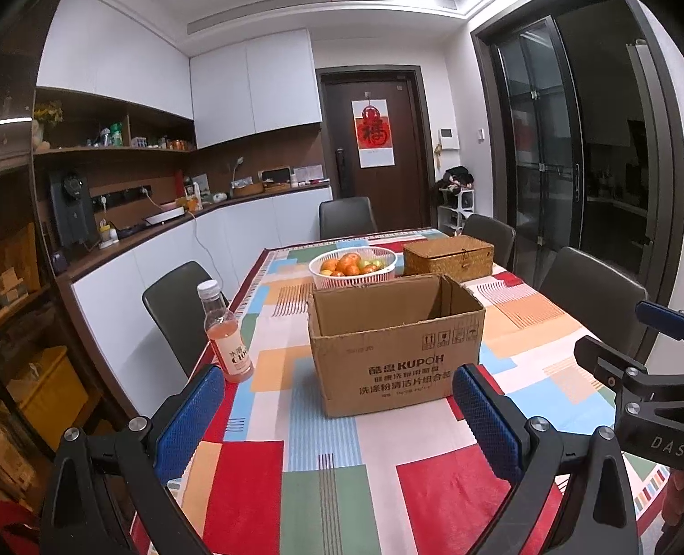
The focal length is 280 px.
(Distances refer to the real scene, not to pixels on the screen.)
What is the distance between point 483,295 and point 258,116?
1968 millimetres

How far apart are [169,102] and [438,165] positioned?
228.9cm

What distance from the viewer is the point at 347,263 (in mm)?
806

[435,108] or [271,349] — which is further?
[435,108]

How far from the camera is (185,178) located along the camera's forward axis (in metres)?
2.13

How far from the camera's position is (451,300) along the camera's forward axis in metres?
0.44

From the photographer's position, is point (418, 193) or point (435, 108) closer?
point (435, 108)

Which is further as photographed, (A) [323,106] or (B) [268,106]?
(A) [323,106]

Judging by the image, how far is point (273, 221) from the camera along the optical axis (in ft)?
6.91

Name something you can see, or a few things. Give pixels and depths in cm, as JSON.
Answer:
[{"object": "patchwork-coloured tablecloth", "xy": [323, 471], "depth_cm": 29.2}, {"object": "cardboard box", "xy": [395, 341], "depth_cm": 32.6}]

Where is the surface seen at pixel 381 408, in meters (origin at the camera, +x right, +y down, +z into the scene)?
(0.059, 0.193, 0.372)

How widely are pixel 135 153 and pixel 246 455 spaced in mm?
1781

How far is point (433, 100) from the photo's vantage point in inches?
82.42

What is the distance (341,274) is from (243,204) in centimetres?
162.3

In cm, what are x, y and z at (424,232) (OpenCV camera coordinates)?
(40.7, -22.7, 132.1)

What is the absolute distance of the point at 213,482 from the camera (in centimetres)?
26.9

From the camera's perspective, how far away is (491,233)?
0.95 meters

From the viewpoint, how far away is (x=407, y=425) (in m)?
0.35
